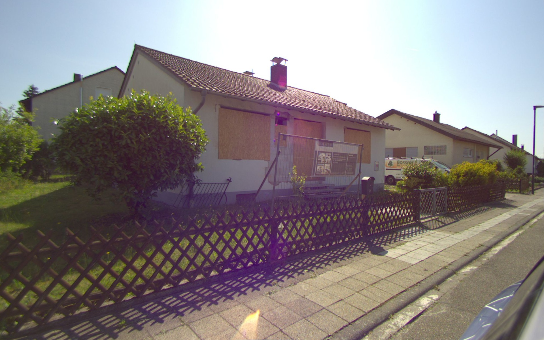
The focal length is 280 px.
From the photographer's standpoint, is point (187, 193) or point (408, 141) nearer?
point (187, 193)

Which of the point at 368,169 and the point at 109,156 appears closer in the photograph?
the point at 109,156

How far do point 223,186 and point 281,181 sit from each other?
2.58m

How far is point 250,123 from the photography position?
31.9ft

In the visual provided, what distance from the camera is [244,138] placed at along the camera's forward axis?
31.4 feet

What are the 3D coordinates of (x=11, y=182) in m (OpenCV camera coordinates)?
(-9.84, 0.59, 10.76)

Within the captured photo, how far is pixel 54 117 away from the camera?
16.1 feet

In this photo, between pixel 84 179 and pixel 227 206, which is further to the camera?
pixel 227 206

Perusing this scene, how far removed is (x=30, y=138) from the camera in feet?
21.1

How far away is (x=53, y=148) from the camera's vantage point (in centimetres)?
503

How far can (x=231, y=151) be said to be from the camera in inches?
362

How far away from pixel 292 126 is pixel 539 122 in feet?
53.1

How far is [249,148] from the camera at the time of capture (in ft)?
31.7

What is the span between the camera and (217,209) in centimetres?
721

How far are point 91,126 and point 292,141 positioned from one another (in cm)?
724

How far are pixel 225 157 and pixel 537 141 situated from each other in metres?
19.0

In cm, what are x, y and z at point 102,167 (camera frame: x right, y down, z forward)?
(-280, 1, 476)

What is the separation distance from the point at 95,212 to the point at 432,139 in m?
25.3

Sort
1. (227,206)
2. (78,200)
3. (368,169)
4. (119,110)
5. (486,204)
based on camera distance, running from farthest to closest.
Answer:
(368,169) > (486,204) > (78,200) > (227,206) > (119,110)

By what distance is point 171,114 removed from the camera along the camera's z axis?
5578mm

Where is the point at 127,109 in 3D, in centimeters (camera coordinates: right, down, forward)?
(-265, -103, 527)

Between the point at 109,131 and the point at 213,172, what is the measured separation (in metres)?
3.96

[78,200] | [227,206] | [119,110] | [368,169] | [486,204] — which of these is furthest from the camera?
[368,169]
